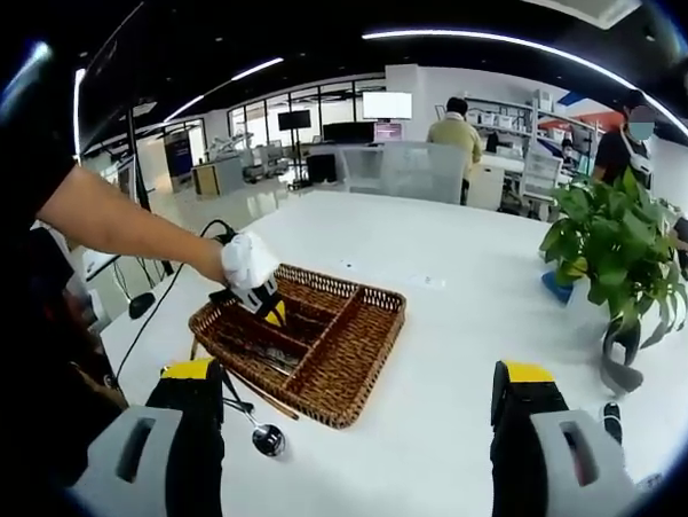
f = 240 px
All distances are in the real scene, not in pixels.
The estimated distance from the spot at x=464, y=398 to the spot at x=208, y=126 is 761.0 centimeters.
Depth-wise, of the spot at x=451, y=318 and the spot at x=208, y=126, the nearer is the spot at x=451, y=318.
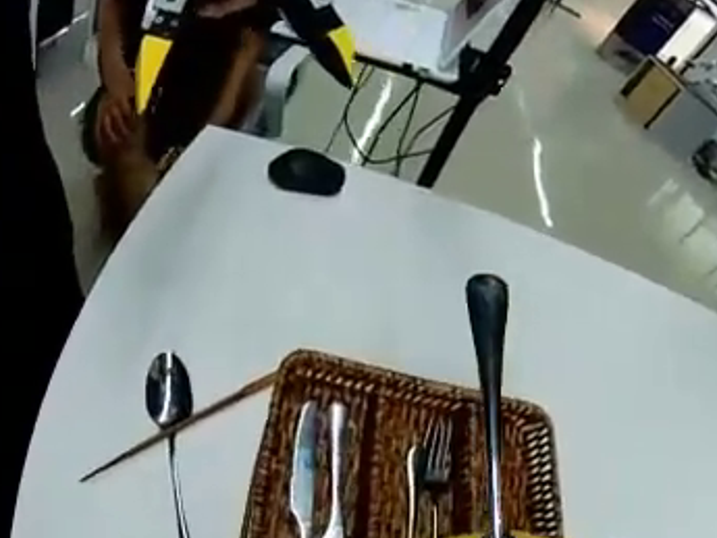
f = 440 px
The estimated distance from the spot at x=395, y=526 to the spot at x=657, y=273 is 274.2 centimeters.
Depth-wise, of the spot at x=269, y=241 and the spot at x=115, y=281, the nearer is the spot at x=115, y=281.
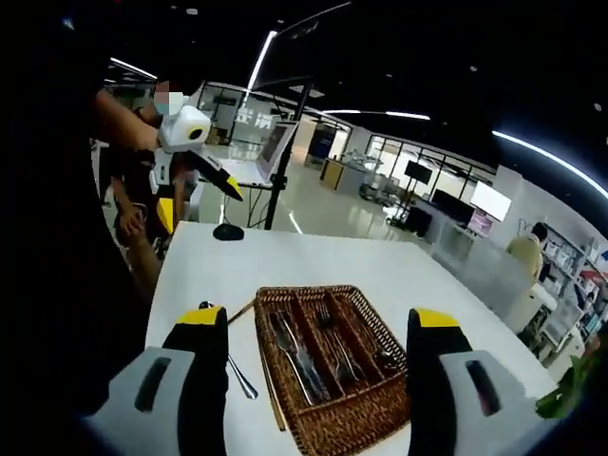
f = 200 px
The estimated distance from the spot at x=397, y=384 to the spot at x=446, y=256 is 171.8 centimeters.
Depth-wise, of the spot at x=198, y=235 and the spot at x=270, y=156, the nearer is the spot at x=198, y=235.
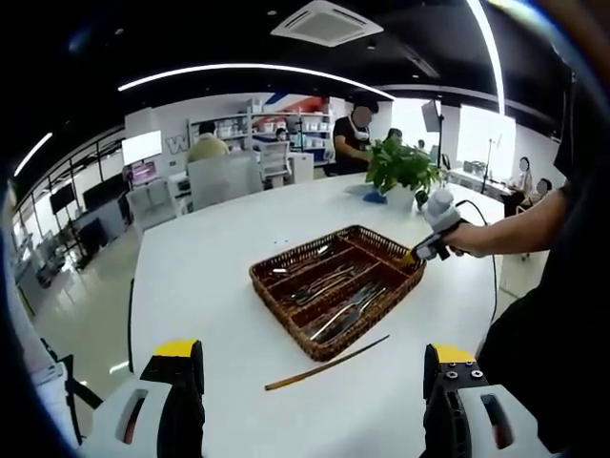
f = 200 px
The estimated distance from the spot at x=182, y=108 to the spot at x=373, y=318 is 520.1 centimeters.
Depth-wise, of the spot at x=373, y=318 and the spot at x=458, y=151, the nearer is the spot at x=373, y=318.
